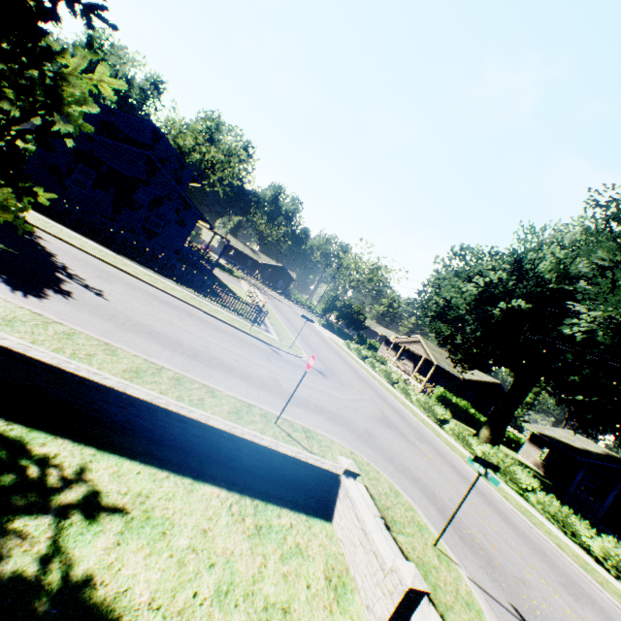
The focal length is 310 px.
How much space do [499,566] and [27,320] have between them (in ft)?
44.9

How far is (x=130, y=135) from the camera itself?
2900 centimetres

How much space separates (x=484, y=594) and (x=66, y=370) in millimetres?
9825

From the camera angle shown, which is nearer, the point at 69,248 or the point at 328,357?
the point at 69,248

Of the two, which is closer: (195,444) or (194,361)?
(195,444)

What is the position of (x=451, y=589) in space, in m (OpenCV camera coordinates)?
(2.91, 5.76, 6.41)

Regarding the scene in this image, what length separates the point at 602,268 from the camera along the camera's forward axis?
21906 mm

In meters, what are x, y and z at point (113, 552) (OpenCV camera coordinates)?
(-2.35, 2.88, 3.69)

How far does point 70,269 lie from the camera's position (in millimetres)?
11766

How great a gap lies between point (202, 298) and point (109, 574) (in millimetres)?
17432

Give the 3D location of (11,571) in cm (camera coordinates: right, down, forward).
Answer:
(-294, 256, 305)

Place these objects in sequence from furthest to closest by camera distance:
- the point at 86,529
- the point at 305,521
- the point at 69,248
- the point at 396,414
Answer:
the point at 396,414 → the point at 69,248 → the point at 305,521 → the point at 86,529

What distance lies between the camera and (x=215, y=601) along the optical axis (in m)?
3.82

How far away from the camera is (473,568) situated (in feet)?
25.8

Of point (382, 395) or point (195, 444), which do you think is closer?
point (195, 444)

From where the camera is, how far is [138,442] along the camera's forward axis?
5395mm

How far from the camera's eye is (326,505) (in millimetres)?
6730

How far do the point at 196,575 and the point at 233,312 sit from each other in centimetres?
1836

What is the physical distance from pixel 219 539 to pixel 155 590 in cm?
116

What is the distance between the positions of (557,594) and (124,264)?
2175 centimetres

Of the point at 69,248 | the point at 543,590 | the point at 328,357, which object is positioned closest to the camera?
the point at 543,590

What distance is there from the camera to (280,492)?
632cm

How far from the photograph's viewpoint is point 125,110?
77.2 m
